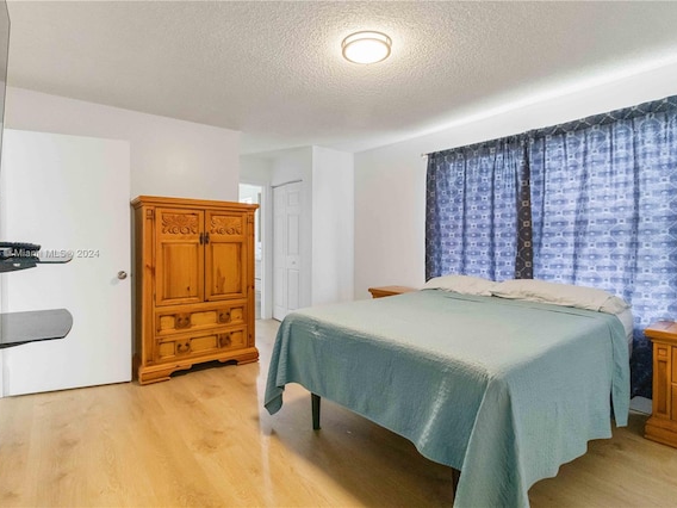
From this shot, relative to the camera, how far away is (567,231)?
2962 millimetres

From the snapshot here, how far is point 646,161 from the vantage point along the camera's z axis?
8.45 feet

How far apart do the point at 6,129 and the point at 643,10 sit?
400cm

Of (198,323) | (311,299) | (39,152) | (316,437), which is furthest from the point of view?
(311,299)

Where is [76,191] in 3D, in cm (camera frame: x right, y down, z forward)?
(-200, -48, 276)

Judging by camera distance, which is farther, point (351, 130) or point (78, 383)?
point (351, 130)

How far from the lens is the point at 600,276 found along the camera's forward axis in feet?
9.13

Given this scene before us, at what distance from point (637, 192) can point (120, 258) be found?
3865 millimetres

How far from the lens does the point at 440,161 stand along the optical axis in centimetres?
386

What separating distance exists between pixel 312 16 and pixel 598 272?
8.61 feet

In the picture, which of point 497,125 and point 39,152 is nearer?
point 39,152

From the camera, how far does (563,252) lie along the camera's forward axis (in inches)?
118

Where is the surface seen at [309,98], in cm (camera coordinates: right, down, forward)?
(-24, -127, 301)

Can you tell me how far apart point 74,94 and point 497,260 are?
3848 mm

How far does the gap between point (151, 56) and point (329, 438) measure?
2.61m

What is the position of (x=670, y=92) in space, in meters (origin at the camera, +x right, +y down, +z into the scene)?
(2.22, -1.08, 2.54)

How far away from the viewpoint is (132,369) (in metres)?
3.14

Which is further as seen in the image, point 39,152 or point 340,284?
point 340,284

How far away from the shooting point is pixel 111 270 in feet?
9.54

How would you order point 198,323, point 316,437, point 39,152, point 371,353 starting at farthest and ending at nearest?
point 198,323 > point 39,152 > point 316,437 > point 371,353

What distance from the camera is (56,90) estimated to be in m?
2.82

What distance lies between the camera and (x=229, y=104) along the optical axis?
10.3 feet

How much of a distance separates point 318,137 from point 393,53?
196 cm
